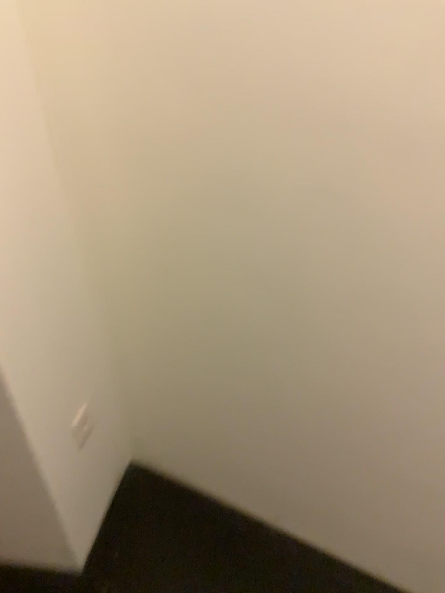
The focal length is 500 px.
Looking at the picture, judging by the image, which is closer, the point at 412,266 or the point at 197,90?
the point at 412,266

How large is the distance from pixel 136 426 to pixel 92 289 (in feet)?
1.63

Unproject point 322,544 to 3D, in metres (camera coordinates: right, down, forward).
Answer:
(0.27, 0.68, 1.33)

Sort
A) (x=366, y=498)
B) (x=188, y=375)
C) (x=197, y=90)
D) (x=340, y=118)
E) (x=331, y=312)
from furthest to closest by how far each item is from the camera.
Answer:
(x=188, y=375), (x=366, y=498), (x=331, y=312), (x=197, y=90), (x=340, y=118)

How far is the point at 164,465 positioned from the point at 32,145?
1028 mm

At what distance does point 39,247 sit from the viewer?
1.11m

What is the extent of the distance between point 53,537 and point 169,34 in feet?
3.97

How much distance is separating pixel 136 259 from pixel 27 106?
15.6 inches

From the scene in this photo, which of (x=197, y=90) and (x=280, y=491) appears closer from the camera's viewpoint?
(x=197, y=90)

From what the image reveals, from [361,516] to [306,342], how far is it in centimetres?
49

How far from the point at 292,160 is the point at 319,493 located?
32.7 inches

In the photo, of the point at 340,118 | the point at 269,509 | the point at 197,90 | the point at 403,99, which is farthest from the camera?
the point at 269,509

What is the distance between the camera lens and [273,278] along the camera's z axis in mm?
989

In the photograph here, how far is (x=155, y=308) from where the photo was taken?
1.24 meters

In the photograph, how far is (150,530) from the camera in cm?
145

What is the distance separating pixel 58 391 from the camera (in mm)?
1217

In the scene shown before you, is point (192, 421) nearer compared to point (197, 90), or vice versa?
point (197, 90)

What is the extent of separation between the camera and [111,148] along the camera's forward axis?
1.05m

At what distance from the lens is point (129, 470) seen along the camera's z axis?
163cm

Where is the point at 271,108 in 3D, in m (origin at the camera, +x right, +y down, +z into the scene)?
(0.08, -0.30, 0.82)

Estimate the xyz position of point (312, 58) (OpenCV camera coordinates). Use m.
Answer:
(0.14, -0.35, 0.75)

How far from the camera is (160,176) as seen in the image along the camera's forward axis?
1020mm

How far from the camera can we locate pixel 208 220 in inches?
39.6
